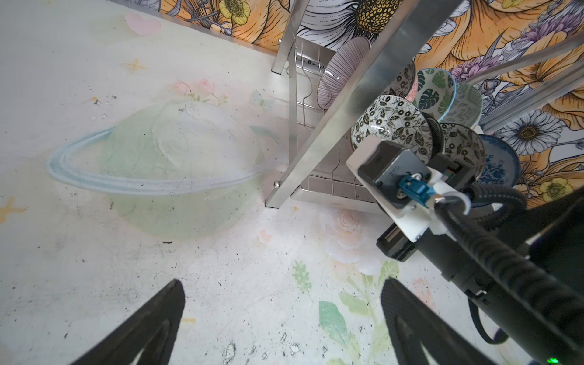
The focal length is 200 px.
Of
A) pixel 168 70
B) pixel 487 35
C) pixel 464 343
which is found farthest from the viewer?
pixel 487 35

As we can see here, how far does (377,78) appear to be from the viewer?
12.0 centimetres

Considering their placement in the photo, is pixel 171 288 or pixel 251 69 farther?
pixel 251 69

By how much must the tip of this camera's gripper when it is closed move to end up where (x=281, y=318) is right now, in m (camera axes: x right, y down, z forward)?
(-0.002, 0.101, 0.139)

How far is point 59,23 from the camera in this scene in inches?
11.48

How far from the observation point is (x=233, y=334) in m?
0.212

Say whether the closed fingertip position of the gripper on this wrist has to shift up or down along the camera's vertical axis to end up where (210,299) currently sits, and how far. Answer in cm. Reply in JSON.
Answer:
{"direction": "down", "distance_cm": 7.2}

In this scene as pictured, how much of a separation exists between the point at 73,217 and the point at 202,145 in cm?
15.0

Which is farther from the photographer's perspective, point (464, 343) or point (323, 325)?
point (323, 325)

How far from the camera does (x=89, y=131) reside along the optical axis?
24.5 centimetres

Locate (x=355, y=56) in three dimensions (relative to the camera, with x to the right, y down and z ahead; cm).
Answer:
(11.9, -18.7, 34.3)

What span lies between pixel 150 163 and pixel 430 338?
29.2 cm

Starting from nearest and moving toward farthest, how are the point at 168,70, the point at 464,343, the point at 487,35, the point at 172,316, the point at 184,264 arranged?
the point at 464,343 < the point at 172,316 < the point at 184,264 < the point at 168,70 < the point at 487,35

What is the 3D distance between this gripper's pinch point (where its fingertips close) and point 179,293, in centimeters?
4.6

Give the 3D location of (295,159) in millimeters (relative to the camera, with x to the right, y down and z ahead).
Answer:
(11, -15, 208)

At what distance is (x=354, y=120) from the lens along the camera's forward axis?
0.148 metres

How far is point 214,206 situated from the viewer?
0.259m

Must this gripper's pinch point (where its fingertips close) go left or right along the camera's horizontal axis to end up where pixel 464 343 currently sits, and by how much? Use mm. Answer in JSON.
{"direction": "right", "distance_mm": 54}

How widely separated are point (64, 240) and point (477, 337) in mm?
549

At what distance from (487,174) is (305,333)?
40.3 cm

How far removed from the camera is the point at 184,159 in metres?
0.272

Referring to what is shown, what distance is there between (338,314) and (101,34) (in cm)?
50.2

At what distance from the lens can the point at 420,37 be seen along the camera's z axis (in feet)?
0.333

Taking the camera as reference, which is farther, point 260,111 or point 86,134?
point 260,111

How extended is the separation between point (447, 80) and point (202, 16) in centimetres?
47.1

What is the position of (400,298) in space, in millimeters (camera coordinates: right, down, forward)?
(47, 47, 83)

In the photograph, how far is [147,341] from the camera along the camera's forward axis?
2.73 inches
